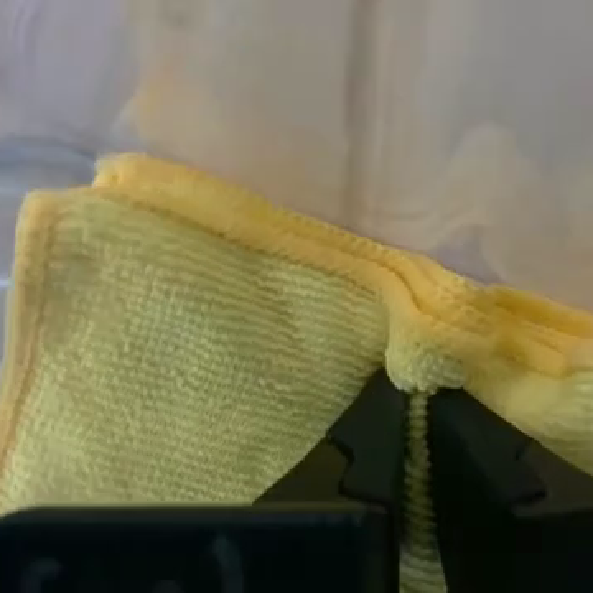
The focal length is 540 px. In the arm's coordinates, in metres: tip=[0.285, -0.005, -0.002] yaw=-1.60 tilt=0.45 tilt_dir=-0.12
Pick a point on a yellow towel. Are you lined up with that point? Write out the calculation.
Yellow towel: pixel (427, 361)
Going straight down, the gripper lands at: (411, 394)
Offset right in the image: about 0.001 m
Offset up in the image: about 0.007 m
Image right, in the arm's axes = (cos(yaw), sin(yaw)) = (cos(-1.60), sin(-1.60)) = (-0.029, -1.000)
Image up, in the arm's axes = (-sin(yaw), cos(yaw)) = (1.000, -0.029)
Move = offset right * image right + offset up * image up = 0.001 * (-0.029, -1.000) + 0.007 * (1.000, -0.029) = (0.007, -0.001) m
New position = tip + move = (0.285, -0.005) + (0.007, -0.001) = (0.292, -0.006) m
Length of the move = sqrt(0.007^2 + (-0.001)^2) = 0.007 m
Lined up (within 0.02 m)? 0.007 < 0.02, so yes
